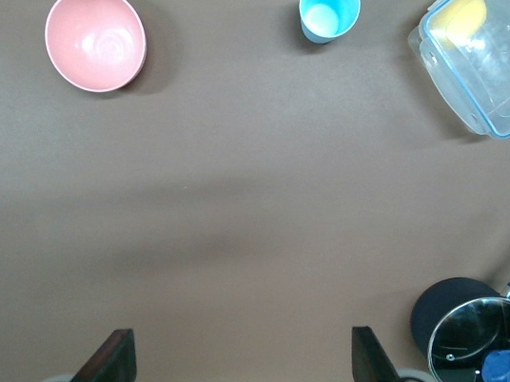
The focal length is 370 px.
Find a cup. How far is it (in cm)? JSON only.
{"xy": [329, 1], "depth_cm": 52.2}
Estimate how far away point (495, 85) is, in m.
0.518
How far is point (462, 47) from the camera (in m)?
0.502
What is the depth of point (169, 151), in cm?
57.4
